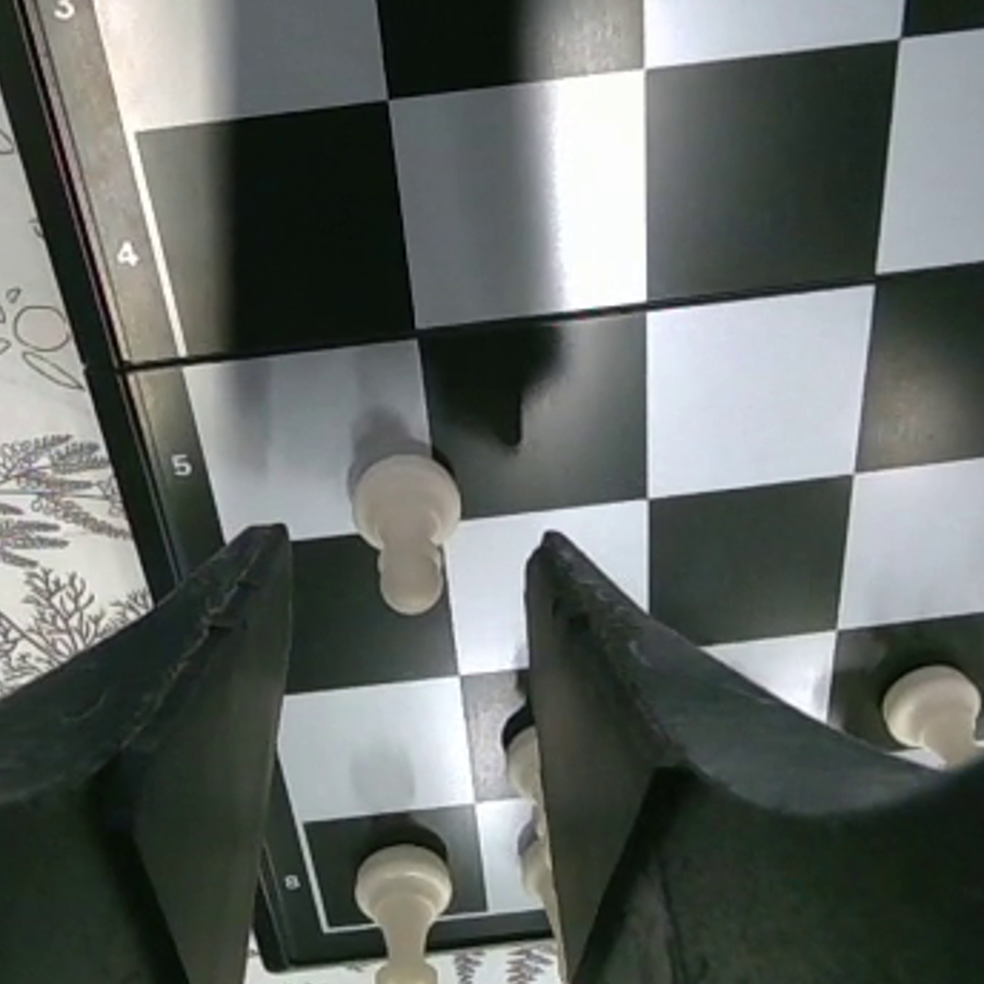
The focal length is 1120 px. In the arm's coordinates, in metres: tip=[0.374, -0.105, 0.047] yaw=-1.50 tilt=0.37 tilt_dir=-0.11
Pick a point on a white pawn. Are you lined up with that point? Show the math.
White pawn: pixel (404, 499)
Spot straight below the gripper: (400, 509)
Offset right in the image ≈ 0.001 m
Offset up in the image ≈ 0.000 m
Image right, in the arm's axes = (cos(yaw), sin(yaw)) = (cos(-1.50), sin(-1.50)) = (0.071, -0.997)
Image up, in the arm's axes = (-sin(yaw), cos(yaw)) = (0.997, 0.071)
Move = offset right × image right + offset up × image up = 0.001 × (0.071, -0.997) + 0.000 × (0.997, 0.071) = (0.000, -0.001) m
New position = tip + move = (0.374, -0.105) + (0.000, -0.001) = (0.374, -0.106) m
Length of the move = √(0.000² + (-0.001)²) = 0.001 m
Lined up (within 0.02 m)? 0.001 < 0.02, so yes
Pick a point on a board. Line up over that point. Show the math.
Board: pixel (753, 133)
Spot straight below the gripper: (400, 509)
Offset right in the image ≈ 0.045 m
Offset up in the image ≈ 0.052 m
Image right, in the arm's axes = (cos(yaw), sin(yaw)) = (cos(-1.50), sin(-1.50)) = (0.071, -0.997)
Image up, in the arm's axes = (-sin(yaw), cos(yaw)) = (0.997, 0.071)
Move = offset right × image right + offset up × image up = 0.045 × (0.071, -0.997) + 0.052 × (0.997, 0.071) = (0.055, -0.041) m
New position = tip + move = (0.374, -0.105) + (0.055, -0.041) = (0.429, -0.146) m
Length of the move = √(0.055² + (-0.041)²) = 0.069 m
Lined up before the move (within 0.02 m)? 0.069 ≥ 0.02, so no
